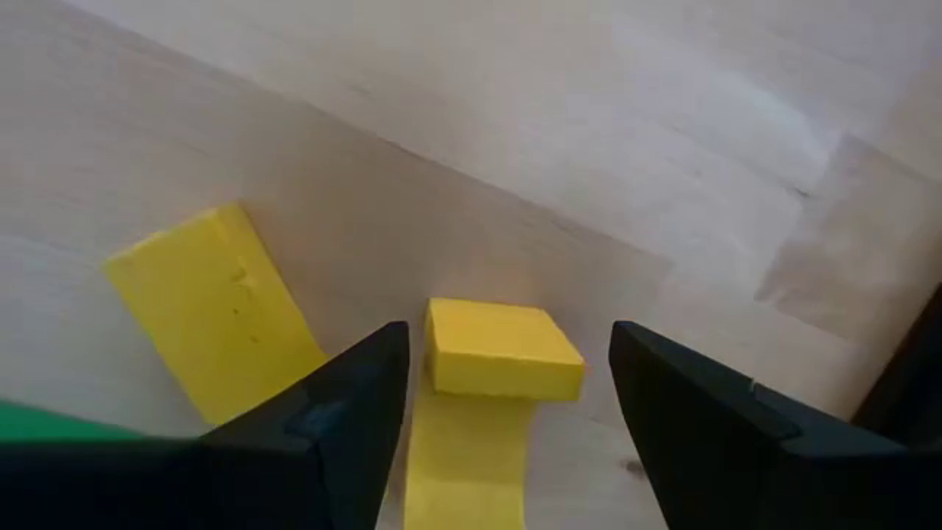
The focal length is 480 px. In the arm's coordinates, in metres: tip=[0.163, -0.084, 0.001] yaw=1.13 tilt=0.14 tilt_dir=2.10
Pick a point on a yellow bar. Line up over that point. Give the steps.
Yellow bar: pixel (499, 354)
Going straight down, the gripper lands at: (515, 343)
Error right in the image: about -0.006 m
Error up in the image: about 0.005 m, ignoring height (the point only appears below the landing spot because of the viewpoint)
Image right, in the arm's axes = (cos(yaw), sin(yaw)) = (cos(1.13), sin(1.13)) = (0.427, 0.904)
Image up, in the arm's axes = (-sin(yaw), cos(yaw)) = (-0.904, 0.427)
Move = error right * image right + error up * image up = -0.006 * (0.427, 0.904) + 0.005 * (-0.904, 0.427) = (-0.007, -0.003) m
Target = tip + move = (0.163, -0.084) + (-0.007, -0.003) = (0.156, -0.087) m
Distance to move = sqrt((-0.007)^2 + (-0.003)^2) = 0.008 m
Lined up before moving (within 0.02 m)? 0.008 < 0.02, so yes
